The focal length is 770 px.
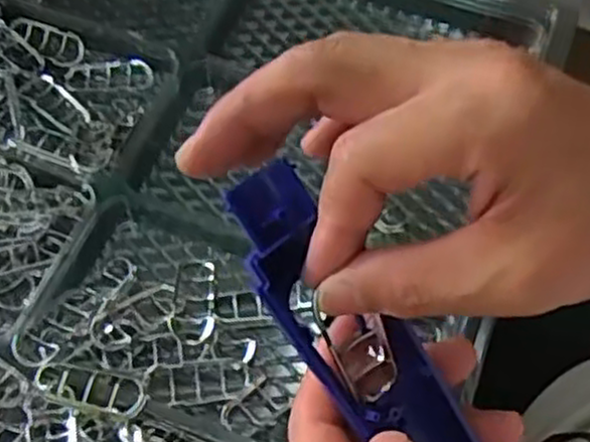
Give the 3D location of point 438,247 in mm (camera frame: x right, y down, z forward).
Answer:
(43, 8, 230)

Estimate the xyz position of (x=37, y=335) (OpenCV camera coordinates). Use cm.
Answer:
(-12.7, 5.7, 38.5)

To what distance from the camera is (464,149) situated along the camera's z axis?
0.215m

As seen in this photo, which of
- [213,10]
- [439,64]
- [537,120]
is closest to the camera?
[537,120]

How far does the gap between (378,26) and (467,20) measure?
0.061 m

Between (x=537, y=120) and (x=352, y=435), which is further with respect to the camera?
(x=352, y=435)

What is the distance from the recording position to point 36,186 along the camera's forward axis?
43.4cm

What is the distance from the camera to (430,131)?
21.8cm

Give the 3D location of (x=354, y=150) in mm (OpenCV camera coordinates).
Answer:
(18, -20, 229)

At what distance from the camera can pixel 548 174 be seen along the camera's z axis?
21.4cm

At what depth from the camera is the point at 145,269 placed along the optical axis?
0.428m

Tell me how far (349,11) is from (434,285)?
1.111ft

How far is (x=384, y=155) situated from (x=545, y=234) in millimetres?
51

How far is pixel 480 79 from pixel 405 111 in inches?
0.90

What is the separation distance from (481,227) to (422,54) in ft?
0.182

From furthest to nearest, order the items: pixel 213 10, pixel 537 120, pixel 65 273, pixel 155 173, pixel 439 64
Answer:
pixel 213 10
pixel 155 173
pixel 65 273
pixel 439 64
pixel 537 120

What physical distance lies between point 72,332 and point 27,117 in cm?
15.3

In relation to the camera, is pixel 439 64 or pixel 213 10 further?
pixel 213 10

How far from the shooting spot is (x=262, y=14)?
1.726 ft

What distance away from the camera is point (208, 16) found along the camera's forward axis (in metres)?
0.528

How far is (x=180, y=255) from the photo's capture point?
0.430 meters

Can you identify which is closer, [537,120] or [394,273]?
[537,120]

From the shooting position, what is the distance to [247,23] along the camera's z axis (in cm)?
52.3
